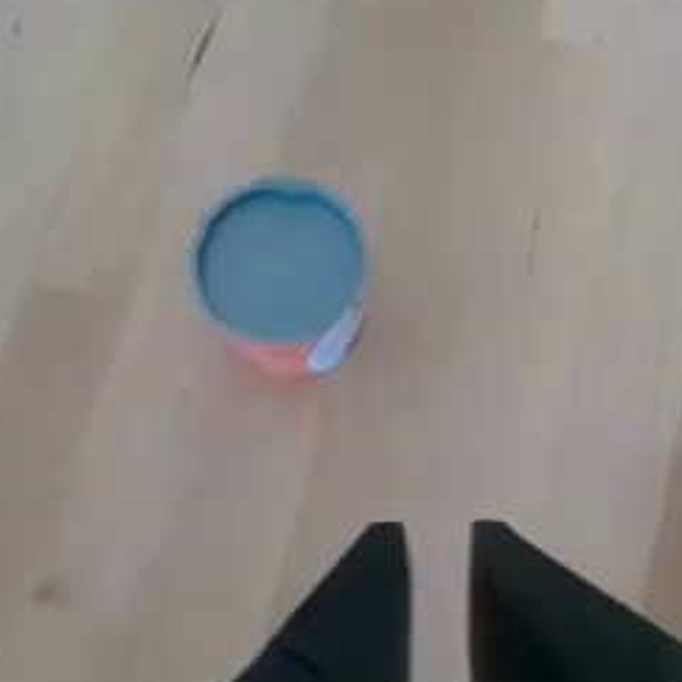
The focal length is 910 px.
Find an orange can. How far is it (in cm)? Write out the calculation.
Location: (279, 239)
Endpoints: (195, 279), (363, 279)
Apparent size = 363 − 195 = 168 px
Physical size ≈ 5.9 cm
Depth = focal length × physical size / apparent size = 910 × 5.9 / 168 = 32.0 cm
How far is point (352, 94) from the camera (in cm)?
40.3
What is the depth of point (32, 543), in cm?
37.3
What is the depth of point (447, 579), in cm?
36.1
